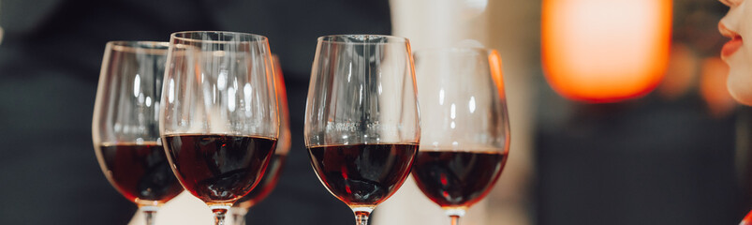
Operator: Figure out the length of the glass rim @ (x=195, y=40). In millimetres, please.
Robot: 67
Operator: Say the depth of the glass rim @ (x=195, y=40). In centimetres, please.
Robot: 71.7
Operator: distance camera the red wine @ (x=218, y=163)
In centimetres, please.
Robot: 71.6
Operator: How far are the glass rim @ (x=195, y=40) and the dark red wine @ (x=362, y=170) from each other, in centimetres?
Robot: 14.1
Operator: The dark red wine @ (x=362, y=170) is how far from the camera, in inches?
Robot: 28.2
